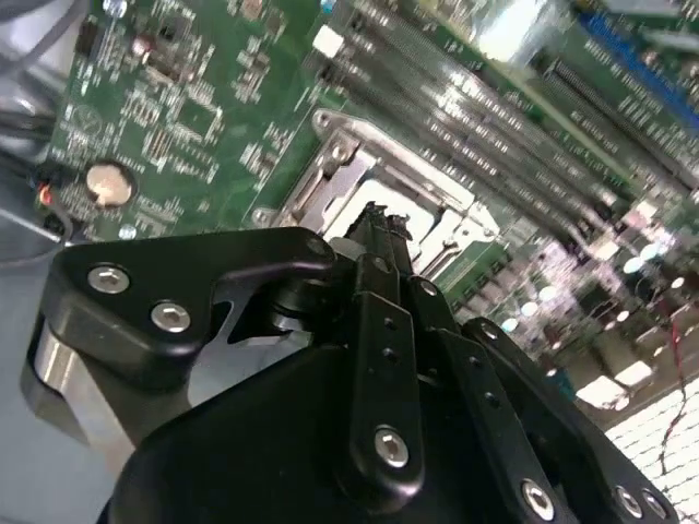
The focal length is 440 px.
The camera sees the point at x=194, y=94 at a depth of 0.177 metres.
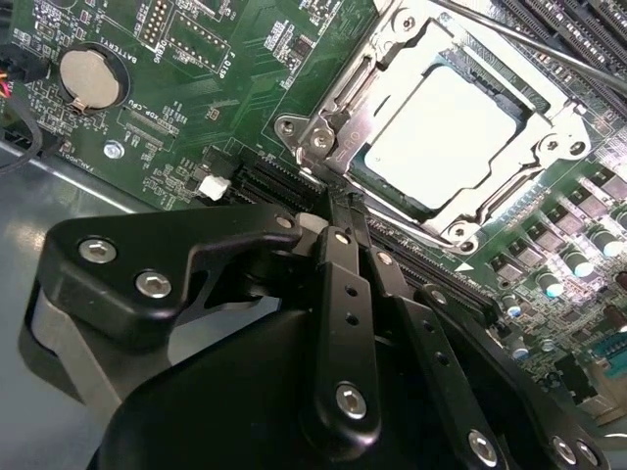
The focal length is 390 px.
The camera sees the point at x=494, y=407 at a depth of 0.092 metres.
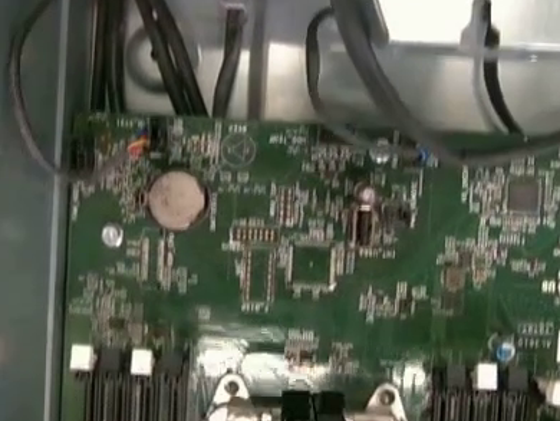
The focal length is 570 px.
The camera sees the point at x=346, y=347 at a depth of 0.205 metres.
